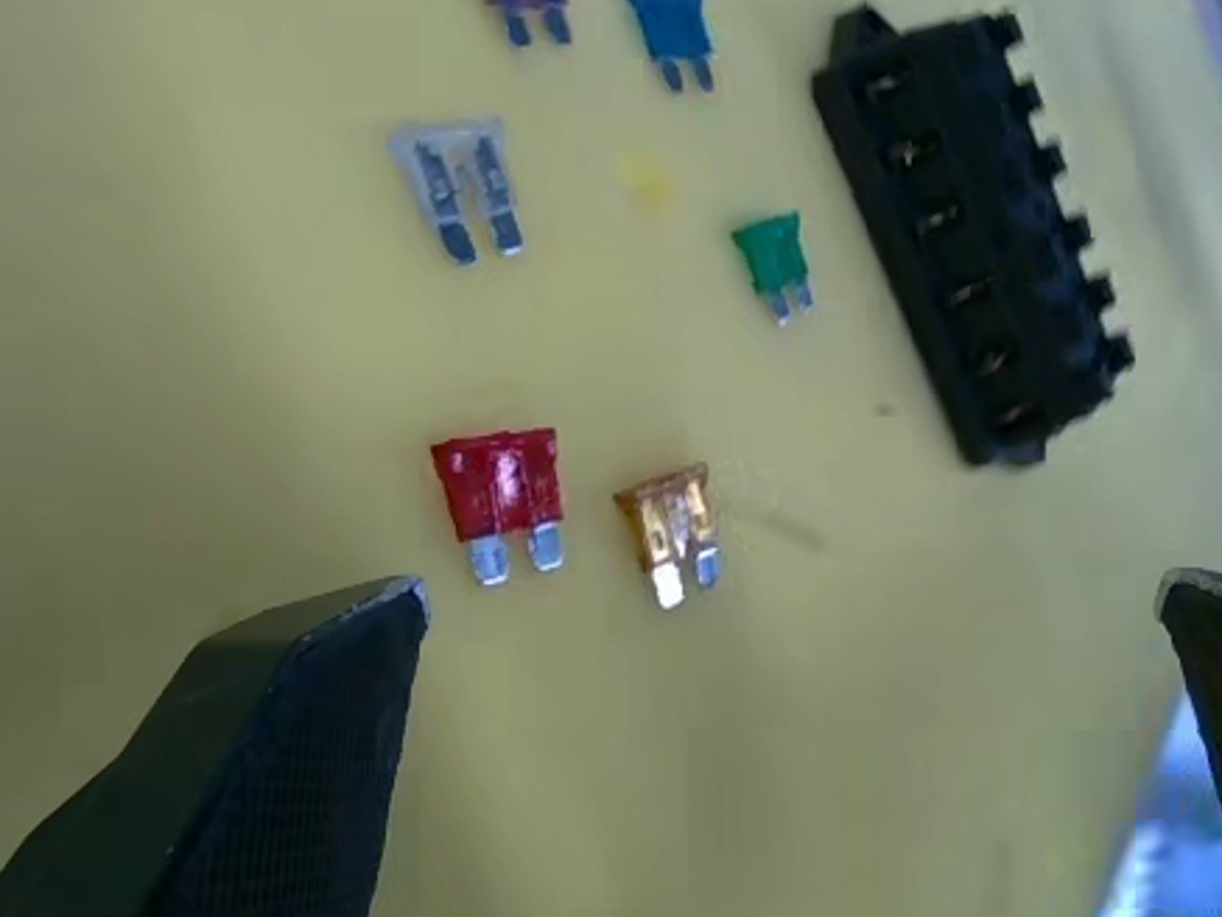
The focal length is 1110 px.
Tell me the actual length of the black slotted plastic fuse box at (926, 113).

That's around 0.089 metres.

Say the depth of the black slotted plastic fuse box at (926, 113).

I'd estimate 0.228 metres.

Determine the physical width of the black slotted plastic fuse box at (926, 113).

0.040 metres, roughly.

